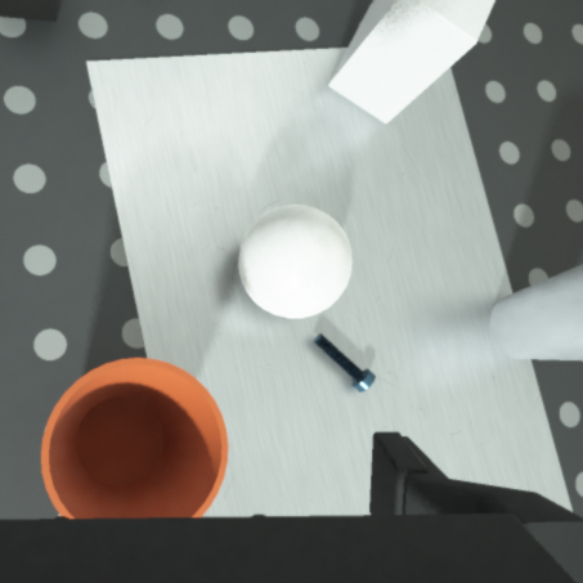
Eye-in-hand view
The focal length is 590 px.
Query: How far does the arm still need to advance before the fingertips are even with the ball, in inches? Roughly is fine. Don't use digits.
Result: Seven inches
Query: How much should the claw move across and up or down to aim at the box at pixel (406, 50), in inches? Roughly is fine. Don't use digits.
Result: Five inches right and six inches up
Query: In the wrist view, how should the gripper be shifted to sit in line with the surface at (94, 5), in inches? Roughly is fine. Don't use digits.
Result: Three inches left and eight inches up
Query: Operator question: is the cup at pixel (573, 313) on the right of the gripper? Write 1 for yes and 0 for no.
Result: 1
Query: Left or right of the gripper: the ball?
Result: Right
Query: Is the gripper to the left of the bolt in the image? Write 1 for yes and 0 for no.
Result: 1
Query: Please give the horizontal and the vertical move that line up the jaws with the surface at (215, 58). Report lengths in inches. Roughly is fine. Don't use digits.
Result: Zero inches right and six inches up
